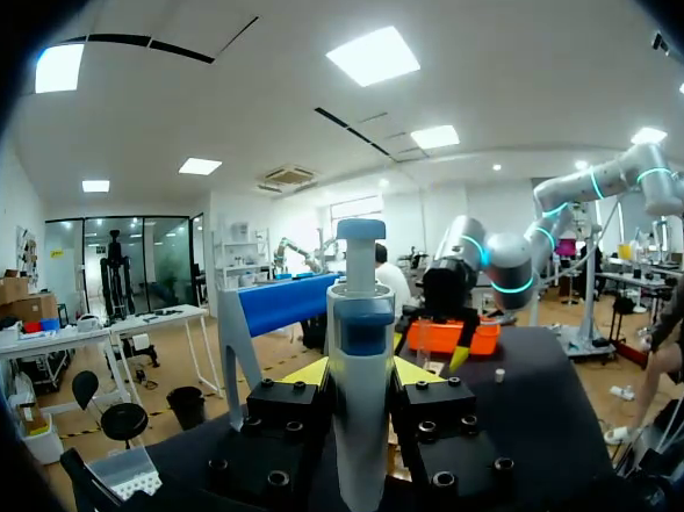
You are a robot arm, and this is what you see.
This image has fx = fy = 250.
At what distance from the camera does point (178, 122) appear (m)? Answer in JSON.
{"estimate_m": 2.00}

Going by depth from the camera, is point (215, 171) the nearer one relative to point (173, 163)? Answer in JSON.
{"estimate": false}

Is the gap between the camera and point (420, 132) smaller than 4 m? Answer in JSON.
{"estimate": true}

